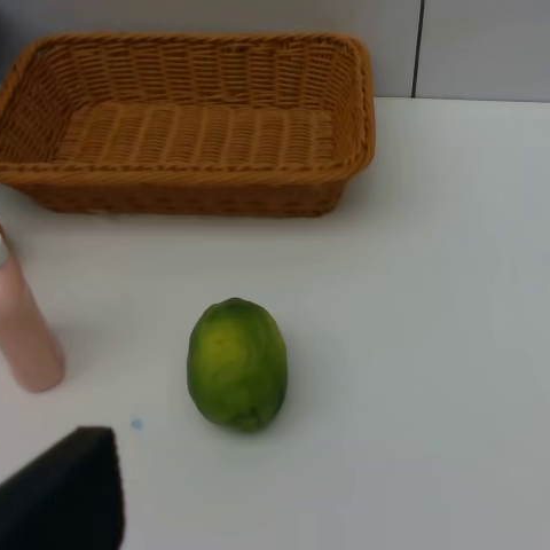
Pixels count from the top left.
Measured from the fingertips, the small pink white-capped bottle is 12.7 in away.
